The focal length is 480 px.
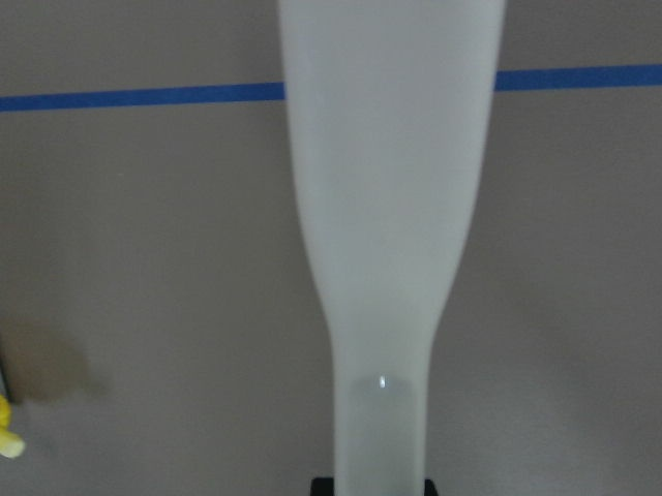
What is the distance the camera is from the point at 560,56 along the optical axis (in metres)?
0.245

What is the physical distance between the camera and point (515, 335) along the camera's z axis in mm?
286

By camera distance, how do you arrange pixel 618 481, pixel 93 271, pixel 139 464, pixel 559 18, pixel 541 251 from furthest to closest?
pixel 139 464 → pixel 93 271 → pixel 618 481 → pixel 541 251 → pixel 559 18

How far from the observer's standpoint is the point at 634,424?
0.281 metres

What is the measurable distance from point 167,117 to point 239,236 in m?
0.089

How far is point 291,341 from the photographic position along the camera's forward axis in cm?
32.4

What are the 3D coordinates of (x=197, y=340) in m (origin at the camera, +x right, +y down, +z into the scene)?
(-0.097, 0.067, 0.342)

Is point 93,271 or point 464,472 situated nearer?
point 464,472

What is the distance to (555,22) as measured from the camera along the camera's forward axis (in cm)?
24.2

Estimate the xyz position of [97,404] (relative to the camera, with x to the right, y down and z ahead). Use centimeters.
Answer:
(-18.7, 12.6, 38.0)

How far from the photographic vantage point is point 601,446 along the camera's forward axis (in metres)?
0.289

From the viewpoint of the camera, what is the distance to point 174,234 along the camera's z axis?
1.070ft

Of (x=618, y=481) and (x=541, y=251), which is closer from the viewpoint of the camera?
(x=541, y=251)

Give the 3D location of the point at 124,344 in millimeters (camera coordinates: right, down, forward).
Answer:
(-156, 74, 358)

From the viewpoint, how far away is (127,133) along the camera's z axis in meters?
0.317

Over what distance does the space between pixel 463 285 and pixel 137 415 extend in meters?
0.269

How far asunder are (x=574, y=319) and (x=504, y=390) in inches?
2.39

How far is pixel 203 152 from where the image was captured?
30.7 centimetres

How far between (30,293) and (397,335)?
0.330m

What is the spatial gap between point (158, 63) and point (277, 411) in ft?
0.808

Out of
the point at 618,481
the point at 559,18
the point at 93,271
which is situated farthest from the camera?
the point at 93,271

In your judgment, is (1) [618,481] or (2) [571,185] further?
(1) [618,481]

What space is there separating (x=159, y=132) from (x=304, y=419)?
0.218m
